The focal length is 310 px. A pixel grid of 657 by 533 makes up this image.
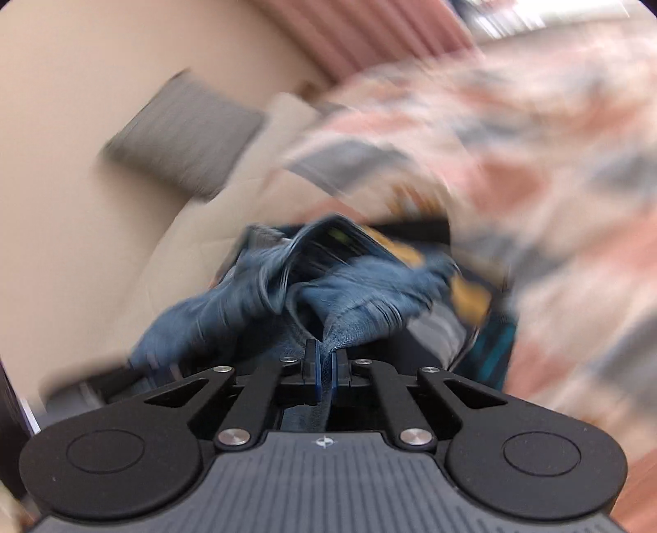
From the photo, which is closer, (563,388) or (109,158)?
(563,388)

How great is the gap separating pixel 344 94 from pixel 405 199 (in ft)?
1.755

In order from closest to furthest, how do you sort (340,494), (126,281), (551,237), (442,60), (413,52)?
(340,494), (551,237), (442,60), (126,281), (413,52)

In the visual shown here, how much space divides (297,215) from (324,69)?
1.393m

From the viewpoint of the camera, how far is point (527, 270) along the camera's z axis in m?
0.288

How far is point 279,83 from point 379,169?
1.119 meters

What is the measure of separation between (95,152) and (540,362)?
1.105 m

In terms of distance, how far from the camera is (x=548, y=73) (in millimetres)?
382

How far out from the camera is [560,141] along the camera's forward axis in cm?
32.1

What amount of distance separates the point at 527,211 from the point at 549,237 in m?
0.054

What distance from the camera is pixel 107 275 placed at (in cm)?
71.2

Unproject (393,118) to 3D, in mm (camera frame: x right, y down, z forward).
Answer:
(121, -289, 491)

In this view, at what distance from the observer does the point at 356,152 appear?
438 mm

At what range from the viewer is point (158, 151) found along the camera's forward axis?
71.0 centimetres

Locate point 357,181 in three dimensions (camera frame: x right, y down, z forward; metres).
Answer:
(0.043, -0.137, 0.414)

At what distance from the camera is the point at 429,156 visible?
0.423m

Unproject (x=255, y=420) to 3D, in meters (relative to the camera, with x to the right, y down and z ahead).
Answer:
(-0.016, 0.032, 0.063)

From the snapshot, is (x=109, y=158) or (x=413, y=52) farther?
(x=413, y=52)

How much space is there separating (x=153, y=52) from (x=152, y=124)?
43.2 cm

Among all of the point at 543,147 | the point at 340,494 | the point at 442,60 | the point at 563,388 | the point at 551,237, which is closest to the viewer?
the point at 340,494

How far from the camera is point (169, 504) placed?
0.117 ft

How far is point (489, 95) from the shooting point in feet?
1.507
